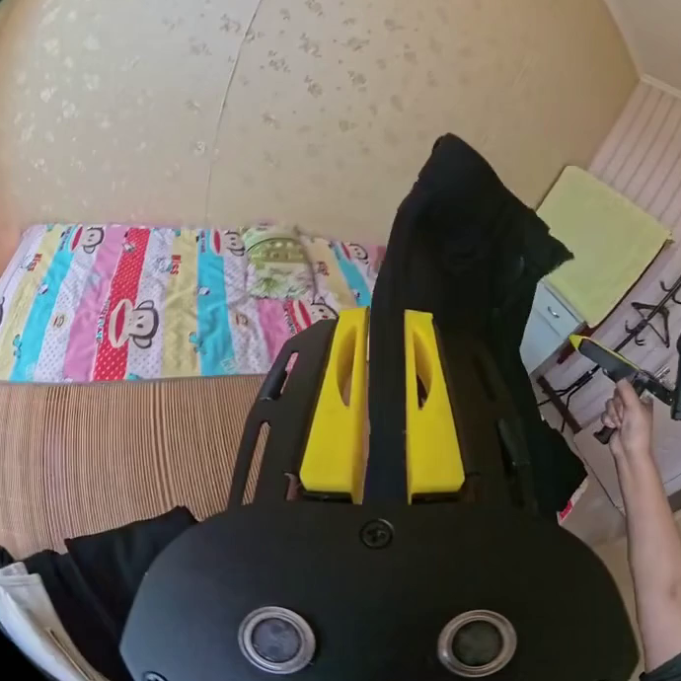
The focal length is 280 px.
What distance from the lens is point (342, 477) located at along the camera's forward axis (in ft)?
0.214

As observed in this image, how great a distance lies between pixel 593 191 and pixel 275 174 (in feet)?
6.953

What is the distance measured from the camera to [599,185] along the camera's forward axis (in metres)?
1.196

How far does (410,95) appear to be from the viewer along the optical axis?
3.211 feet

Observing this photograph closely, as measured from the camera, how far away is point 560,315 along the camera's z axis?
5.208 ft

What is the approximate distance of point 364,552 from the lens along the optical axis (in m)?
0.047

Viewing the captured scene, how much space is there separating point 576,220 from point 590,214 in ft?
0.393

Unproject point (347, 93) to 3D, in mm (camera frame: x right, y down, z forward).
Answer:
(-15, -1080, 931)

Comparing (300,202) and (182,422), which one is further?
(300,202)

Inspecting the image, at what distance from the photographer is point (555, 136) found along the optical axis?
120.8cm

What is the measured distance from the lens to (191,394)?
2.310ft

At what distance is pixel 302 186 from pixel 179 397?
1045 millimetres

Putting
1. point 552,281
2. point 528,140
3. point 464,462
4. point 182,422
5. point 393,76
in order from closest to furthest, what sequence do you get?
point 464,462 → point 182,422 → point 393,76 → point 528,140 → point 552,281

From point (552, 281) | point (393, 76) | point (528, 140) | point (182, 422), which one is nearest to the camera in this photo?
point (182, 422)

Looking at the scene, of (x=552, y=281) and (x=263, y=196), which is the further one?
(x=552, y=281)

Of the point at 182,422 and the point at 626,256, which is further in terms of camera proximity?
the point at 626,256

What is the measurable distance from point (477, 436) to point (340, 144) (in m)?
1.392

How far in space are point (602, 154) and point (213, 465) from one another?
314.3 centimetres

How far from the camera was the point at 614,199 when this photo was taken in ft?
3.690

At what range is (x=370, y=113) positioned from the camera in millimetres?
1023

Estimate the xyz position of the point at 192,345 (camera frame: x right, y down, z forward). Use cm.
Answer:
(-45.9, 2.2, 81.2)

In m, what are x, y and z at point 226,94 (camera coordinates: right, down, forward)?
(-0.512, -0.960, 0.807)

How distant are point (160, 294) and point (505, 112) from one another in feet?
6.477
